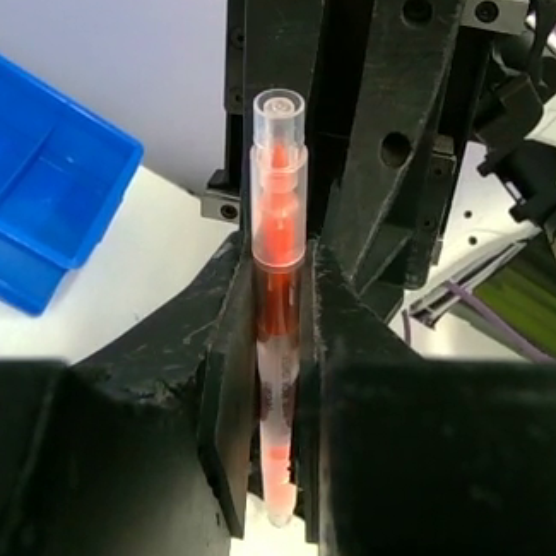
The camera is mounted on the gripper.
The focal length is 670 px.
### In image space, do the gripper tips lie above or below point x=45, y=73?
below

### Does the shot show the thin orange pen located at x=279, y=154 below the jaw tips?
no

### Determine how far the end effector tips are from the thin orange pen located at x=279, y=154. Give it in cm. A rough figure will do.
roughly 4 cm

